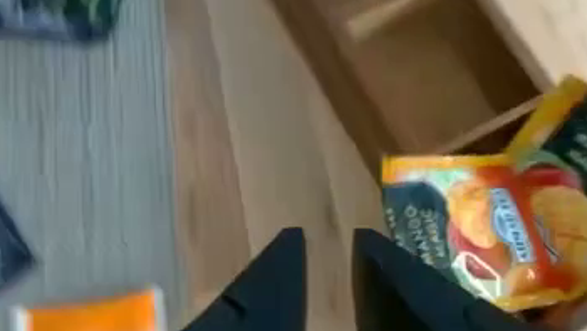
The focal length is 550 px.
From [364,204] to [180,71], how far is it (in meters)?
0.11

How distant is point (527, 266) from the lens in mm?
208

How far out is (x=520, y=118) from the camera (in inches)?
9.14

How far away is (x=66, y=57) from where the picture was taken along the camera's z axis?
267mm

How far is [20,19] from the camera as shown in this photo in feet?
0.89

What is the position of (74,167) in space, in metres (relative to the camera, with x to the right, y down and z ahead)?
(-0.103, 0.001, 0.253)

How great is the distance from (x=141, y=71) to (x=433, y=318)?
232 mm

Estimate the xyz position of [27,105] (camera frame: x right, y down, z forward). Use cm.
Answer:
(-12.8, -2.9, 25.8)

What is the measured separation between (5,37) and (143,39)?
0.222ft

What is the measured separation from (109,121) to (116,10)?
6.1cm

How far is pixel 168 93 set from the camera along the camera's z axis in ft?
0.88

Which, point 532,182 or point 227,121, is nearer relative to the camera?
point 532,182

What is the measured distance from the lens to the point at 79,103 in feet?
0.86

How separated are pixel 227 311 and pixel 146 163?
0.20 metres

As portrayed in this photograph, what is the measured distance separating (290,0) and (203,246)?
129mm

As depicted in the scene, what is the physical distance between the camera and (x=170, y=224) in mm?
250

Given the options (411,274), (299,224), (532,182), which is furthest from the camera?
(299,224)

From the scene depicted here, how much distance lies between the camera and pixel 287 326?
0.220 ft

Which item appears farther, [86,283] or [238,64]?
[238,64]

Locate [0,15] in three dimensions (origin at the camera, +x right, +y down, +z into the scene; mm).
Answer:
(-148, -76, 270)

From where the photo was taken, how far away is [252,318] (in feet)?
0.22

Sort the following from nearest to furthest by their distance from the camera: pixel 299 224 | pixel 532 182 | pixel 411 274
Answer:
pixel 411 274 < pixel 532 182 < pixel 299 224

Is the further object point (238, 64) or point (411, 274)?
point (238, 64)
